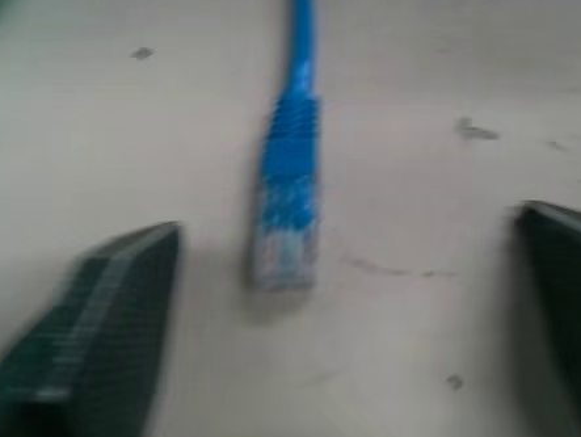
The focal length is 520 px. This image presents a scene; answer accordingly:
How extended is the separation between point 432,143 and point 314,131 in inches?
1.00

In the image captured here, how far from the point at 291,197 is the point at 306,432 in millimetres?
42

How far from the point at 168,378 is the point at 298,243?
3.3 centimetres

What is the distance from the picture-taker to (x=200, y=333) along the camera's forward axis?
0.10 metres

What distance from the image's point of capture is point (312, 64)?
117 mm

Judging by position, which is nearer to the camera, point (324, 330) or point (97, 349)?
point (97, 349)

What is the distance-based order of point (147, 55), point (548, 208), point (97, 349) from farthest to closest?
point (147, 55) > point (548, 208) > point (97, 349)

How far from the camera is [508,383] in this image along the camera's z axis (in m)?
0.09

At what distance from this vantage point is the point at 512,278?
9.5 centimetres

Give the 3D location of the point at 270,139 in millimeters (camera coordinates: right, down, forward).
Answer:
(-4, -16, 106)

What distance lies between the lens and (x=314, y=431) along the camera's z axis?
8.6cm

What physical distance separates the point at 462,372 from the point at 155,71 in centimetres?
9.6

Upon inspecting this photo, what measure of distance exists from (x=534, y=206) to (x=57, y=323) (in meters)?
0.08

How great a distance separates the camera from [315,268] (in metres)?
0.10

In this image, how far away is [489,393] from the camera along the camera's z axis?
0.09 metres

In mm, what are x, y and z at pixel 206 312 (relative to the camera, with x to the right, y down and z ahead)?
(-16, 18, 97)

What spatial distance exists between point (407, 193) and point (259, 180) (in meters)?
0.03

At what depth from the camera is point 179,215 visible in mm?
106

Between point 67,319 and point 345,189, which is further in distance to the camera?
point 345,189

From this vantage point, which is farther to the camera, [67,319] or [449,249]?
[449,249]

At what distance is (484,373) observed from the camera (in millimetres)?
88

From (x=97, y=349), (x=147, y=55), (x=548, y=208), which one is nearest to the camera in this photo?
(x=97, y=349)

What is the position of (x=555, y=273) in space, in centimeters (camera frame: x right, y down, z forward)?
(4.3, 0.9, 8.2)
